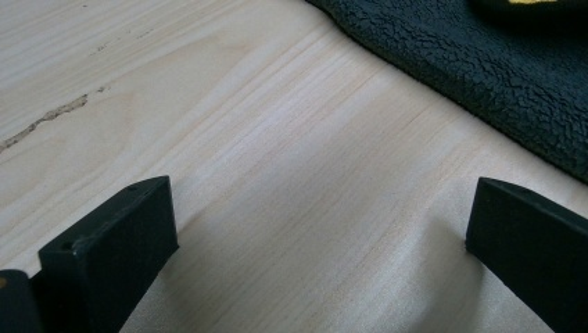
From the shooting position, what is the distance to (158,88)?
0.125 meters

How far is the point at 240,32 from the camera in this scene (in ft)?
0.461

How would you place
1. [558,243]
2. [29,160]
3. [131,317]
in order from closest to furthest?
[558,243] < [131,317] < [29,160]

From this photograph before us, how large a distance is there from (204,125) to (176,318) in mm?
67

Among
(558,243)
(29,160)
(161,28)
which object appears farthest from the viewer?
(161,28)

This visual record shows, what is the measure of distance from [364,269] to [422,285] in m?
0.018

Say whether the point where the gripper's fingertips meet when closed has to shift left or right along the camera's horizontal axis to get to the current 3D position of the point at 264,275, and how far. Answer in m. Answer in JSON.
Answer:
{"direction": "left", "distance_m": 0.019}

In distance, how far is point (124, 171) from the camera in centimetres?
10.8

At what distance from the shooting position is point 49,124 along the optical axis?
117 mm

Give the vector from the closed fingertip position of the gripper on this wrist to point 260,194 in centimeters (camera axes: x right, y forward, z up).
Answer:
(-2.1, -0.9, -0.2)

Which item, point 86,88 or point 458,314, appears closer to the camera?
point 458,314

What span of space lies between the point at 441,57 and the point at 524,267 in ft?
0.281

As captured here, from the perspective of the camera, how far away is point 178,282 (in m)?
0.091

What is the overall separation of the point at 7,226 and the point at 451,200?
0.149 metres

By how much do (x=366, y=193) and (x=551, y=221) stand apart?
0.167 ft

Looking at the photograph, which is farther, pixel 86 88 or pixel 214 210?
pixel 86 88

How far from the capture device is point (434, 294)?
0.295 ft

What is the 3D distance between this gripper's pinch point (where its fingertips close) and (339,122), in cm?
2.6

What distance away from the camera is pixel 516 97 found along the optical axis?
0.111 meters

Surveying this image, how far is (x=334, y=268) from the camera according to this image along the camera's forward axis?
0.093m

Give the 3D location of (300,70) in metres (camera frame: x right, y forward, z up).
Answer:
(0.003, 0.130, 0.042)

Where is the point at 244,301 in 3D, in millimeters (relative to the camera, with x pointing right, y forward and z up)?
(-15, 89, -40)

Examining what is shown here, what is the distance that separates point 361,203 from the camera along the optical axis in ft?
0.338

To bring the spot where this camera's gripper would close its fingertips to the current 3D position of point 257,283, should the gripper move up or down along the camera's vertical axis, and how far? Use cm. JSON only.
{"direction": "down", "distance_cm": 2.8}

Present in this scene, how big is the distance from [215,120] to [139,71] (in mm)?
44

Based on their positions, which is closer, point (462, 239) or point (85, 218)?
point (85, 218)

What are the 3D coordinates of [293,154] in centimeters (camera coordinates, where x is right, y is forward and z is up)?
(0.0, 11.1, 0.4)
